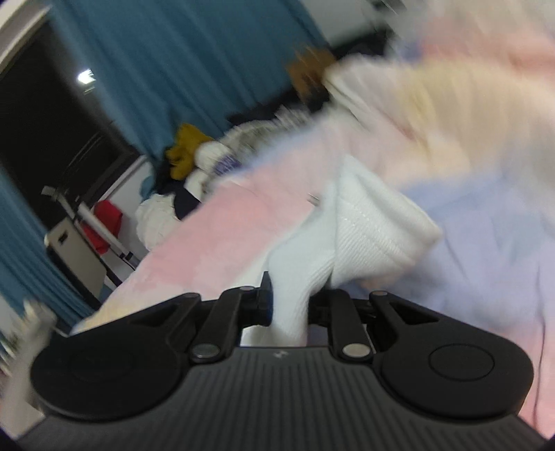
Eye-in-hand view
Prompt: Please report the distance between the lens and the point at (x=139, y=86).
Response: 1.2 metres.

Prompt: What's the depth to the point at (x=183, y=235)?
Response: 0.5 metres.

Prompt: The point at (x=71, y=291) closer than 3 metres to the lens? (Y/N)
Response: Y.

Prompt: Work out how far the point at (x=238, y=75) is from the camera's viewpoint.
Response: 1.5 metres.

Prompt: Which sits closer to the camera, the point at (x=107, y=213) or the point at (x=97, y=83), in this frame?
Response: The point at (x=97, y=83).

